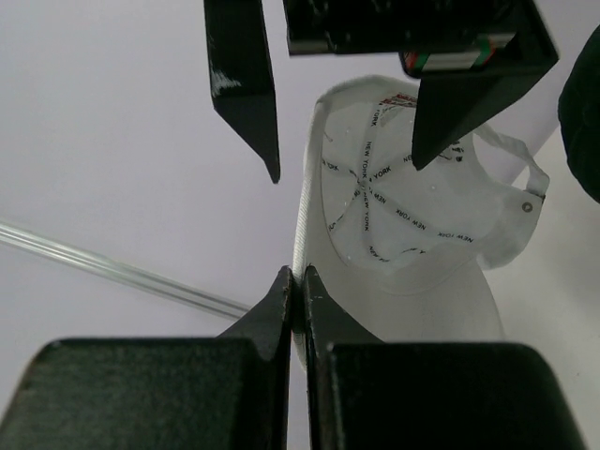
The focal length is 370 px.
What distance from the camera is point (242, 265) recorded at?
0.796m

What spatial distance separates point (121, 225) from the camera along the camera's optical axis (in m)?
0.758

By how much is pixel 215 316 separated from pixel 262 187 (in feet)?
1.093

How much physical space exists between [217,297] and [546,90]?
74.6 cm

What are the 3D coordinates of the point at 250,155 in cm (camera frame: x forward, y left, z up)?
(66.2, 9.5, 13.2)

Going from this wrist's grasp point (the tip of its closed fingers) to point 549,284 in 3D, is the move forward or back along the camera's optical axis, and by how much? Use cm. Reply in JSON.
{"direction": "forward", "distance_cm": 34.7}

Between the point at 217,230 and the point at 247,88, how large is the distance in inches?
25.43

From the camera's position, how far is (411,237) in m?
0.252

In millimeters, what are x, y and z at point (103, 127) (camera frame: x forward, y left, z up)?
(651, 358, 179)

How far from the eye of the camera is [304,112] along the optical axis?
0.616 meters

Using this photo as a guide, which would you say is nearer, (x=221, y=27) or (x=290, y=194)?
(x=221, y=27)

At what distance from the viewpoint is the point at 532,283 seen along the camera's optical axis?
52.3 cm

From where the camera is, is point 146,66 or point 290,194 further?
point 290,194

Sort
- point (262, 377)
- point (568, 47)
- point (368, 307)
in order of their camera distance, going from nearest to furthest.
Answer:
1. point (262, 377)
2. point (368, 307)
3. point (568, 47)

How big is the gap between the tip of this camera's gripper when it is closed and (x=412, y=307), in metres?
0.108

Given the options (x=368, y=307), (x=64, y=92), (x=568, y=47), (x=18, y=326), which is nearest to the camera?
(x=368, y=307)

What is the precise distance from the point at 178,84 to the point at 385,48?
57.1 cm

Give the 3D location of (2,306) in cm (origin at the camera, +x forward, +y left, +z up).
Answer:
(71.4, 59.2, -15.4)

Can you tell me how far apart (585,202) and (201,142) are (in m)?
0.599

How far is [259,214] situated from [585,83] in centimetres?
55.6

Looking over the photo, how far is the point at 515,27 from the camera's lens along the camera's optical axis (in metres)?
0.125

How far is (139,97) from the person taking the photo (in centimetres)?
61.9

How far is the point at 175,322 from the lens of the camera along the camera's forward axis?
2.614ft

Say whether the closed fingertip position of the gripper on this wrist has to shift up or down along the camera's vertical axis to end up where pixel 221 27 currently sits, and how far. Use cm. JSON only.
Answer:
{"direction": "up", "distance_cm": 8.9}

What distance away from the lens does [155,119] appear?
0.638m

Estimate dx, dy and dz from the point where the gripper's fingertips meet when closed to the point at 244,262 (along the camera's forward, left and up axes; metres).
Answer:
(0.641, 0.125, -0.056)

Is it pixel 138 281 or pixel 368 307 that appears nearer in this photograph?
pixel 368 307
